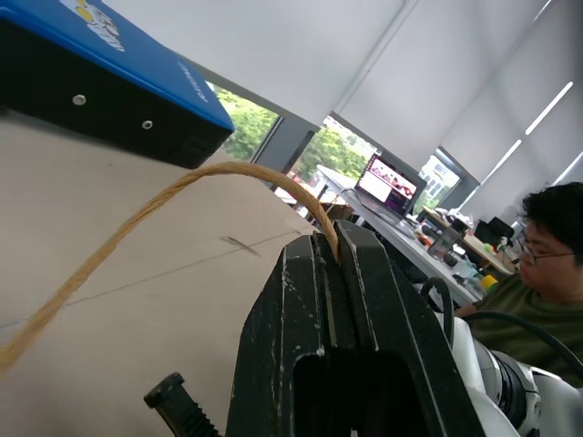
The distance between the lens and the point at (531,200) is 934 millimeters.
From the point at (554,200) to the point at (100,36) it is 1037 millimeters.
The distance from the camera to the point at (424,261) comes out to 1289 millimeters.
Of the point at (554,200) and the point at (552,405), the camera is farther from the point at (554,200).
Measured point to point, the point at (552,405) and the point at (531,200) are 816 millimeters apart.
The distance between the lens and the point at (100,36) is 388 millimeters.
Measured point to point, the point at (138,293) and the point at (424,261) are 1169 millimeters apart.
